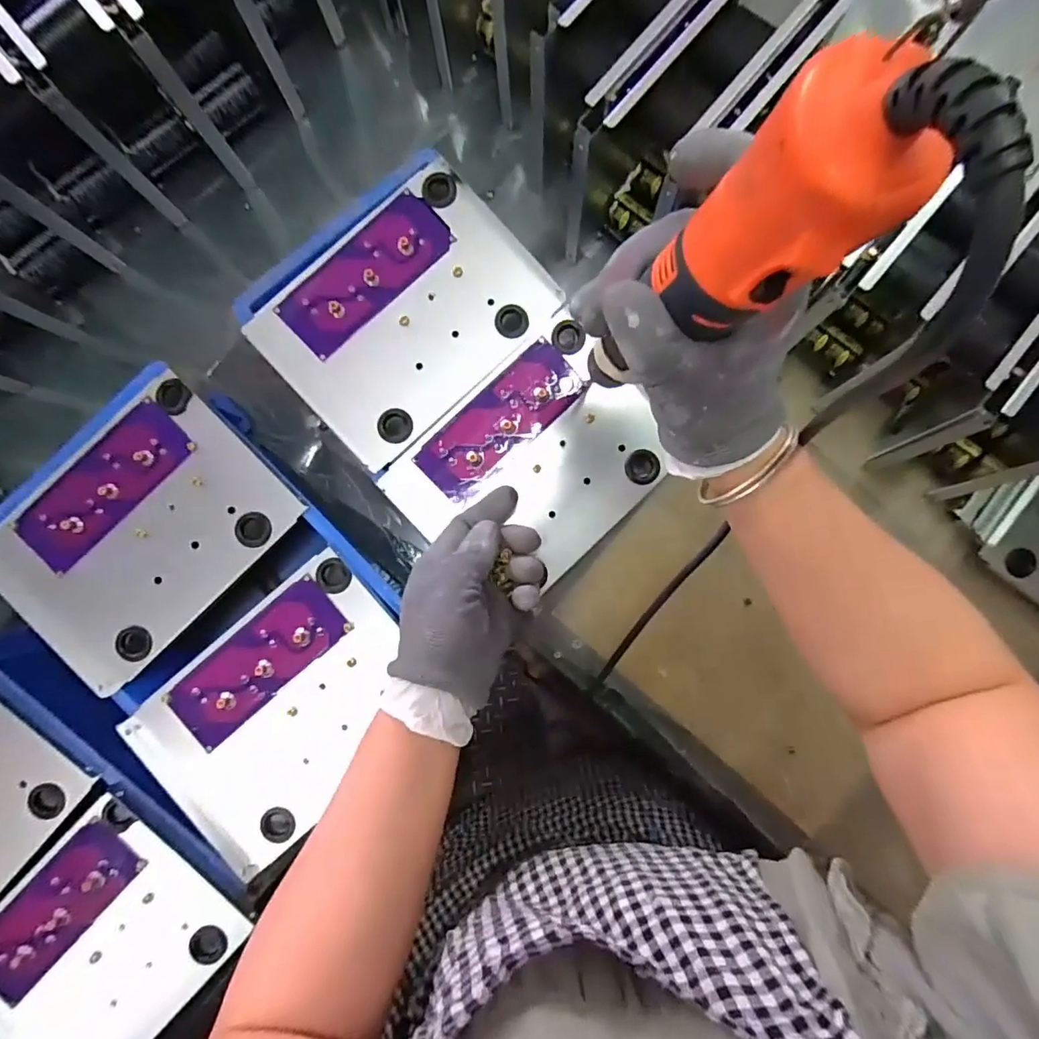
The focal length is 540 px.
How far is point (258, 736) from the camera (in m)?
0.39
